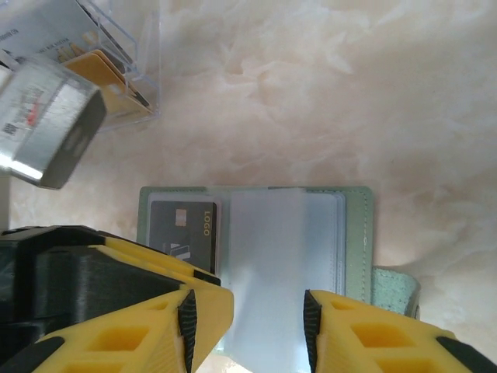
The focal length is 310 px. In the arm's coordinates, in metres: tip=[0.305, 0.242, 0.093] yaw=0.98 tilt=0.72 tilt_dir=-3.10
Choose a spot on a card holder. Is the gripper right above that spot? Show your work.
Card holder: pixel (357, 233)
Spot straight below the gripper: (316, 270)
Offset right in the picture ≈ 0.021 m
Offset up in the picture ≈ 0.020 m
Picture right, in the arm's axes = (cos(yaw), sin(yaw)) = (cos(0.98), sin(0.98)) = (0.557, 0.830)
Picture up, in the arm's axes = (-sin(yaw), cos(yaw)) = (-0.830, 0.557)
Move = offset right × picture right + offset up × picture up = 0.021 × (0.557, 0.830) + 0.020 × (-0.830, 0.557) = (-0.005, 0.029) m
New position = tip + move = (0.305, 0.242) + (-0.005, 0.029) = (0.300, 0.271) m
Length of the move = √((-0.005)² + 0.029²) = 0.029 m
Lined up (within 0.02 m)? 0.029 ≥ 0.02, so no
